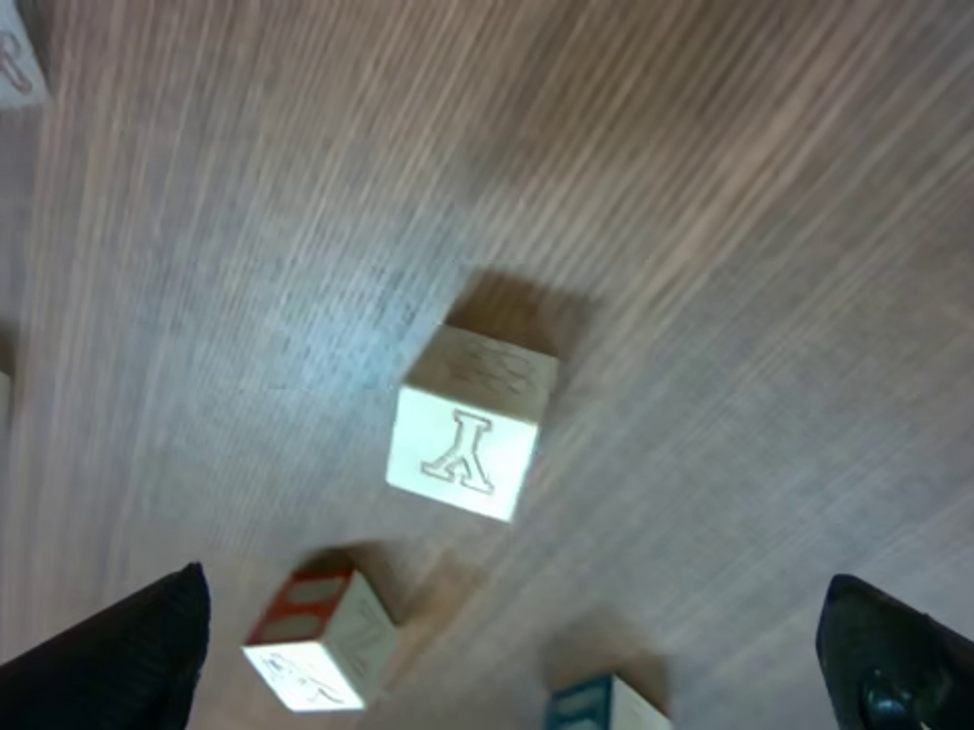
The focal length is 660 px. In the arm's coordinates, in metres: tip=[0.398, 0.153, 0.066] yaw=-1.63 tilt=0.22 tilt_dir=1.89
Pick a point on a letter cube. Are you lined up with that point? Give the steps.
Letter cube: pixel (471, 432)
Where the gripper would land: (578, 356)
Offset right in the picture ≈ -0.020 m
Offset up in the picture ≈ -0.005 m
Picture right, in the arm's axes = (cos(yaw), sin(yaw)) = (cos(-1.63), sin(-1.63)) = (-0.059, -0.998)
Picture up, in the arm's axes = (-sin(yaw), cos(yaw)) = (0.998, -0.059)
Move = offset right × picture right + offset up × picture up = -0.020 × (-0.059, -0.998) + (-0.005) × (0.998, -0.059) = (-0.004, 0.020) m
New position = tip + move = (0.398, 0.153) + (-0.004, 0.020) = (0.394, 0.173) m
Length of the move = √((-0.004)² + 0.020²) = 0.02040 m
Lined up (within 0.02 m)? 0.02040 ≥ 0.02, so no
